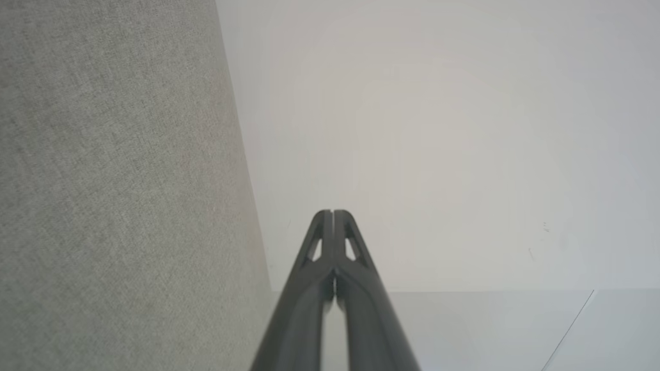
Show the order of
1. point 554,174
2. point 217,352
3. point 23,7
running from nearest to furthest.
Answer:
point 23,7
point 217,352
point 554,174

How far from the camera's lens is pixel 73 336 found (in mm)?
160

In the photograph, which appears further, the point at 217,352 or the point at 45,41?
the point at 217,352

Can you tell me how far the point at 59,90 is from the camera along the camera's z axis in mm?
146

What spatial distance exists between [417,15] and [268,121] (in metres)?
0.33

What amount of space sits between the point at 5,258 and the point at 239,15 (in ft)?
1.59

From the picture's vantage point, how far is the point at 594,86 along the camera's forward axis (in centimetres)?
47.9

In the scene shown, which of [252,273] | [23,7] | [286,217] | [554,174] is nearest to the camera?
[23,7]

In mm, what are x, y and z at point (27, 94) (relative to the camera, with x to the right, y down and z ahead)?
(-132, -40, 131)

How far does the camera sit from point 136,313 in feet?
0.67

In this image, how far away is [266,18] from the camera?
49.8cm

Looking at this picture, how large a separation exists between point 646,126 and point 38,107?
0.78 metres

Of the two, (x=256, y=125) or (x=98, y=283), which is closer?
(x=98, y=283)

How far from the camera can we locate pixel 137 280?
204 mm

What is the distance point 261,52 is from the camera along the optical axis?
0.53 m

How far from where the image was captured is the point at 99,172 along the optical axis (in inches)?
6.70

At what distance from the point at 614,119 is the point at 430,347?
79.9cm

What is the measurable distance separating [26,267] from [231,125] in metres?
0.27

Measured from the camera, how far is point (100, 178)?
0.17 meters

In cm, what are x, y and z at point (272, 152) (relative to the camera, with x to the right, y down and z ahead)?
(-12.0, -7.0, 64.8)

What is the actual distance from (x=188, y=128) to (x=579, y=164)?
66.4cm

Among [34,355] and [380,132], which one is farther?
[380,132]

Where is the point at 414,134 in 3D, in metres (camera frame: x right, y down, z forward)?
(0.163, -0.099, 0.590)
